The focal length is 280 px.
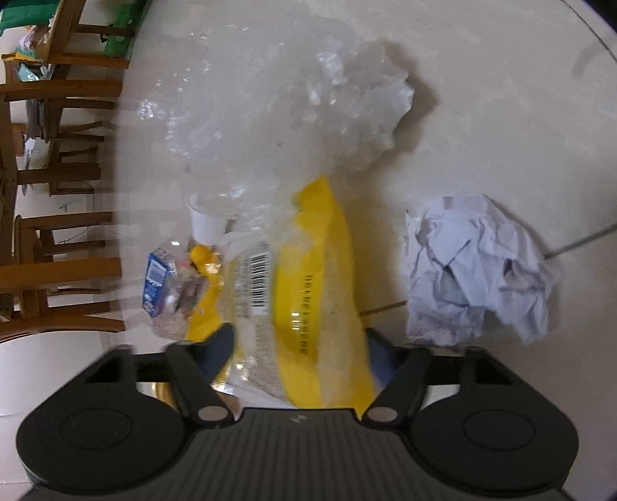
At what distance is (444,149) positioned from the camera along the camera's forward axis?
0.121m

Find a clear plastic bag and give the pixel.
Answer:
[293, 96]

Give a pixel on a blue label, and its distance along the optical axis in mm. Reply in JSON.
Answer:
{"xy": [154, 284], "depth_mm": 297}

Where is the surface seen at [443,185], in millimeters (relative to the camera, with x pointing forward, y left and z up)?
(125, -71, 41)

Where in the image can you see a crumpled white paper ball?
(478, 270)

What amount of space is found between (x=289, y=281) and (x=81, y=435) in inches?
4.08

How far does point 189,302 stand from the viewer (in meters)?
0.293

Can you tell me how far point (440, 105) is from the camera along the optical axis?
0.386ft

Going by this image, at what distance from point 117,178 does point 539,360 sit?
3.328 ft

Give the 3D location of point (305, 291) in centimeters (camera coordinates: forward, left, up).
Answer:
(12.4, -0.3, -1.0)

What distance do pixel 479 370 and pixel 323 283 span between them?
7.2cm

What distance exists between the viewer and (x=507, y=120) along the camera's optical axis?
9.5 cm

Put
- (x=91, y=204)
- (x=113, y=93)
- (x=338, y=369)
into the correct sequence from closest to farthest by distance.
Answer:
(x=338, y=369) → (x=113, y=93) → (x=91, y=204)

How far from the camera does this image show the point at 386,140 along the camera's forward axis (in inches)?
5.53

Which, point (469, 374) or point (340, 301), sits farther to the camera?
point (340, 301)

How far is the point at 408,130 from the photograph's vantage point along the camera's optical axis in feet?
0.437

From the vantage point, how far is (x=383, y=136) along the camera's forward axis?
14.0cm

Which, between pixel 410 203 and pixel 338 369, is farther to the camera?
pixel 410 203

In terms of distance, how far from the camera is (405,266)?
14.6 centimetres

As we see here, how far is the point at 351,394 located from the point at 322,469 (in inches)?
2.95
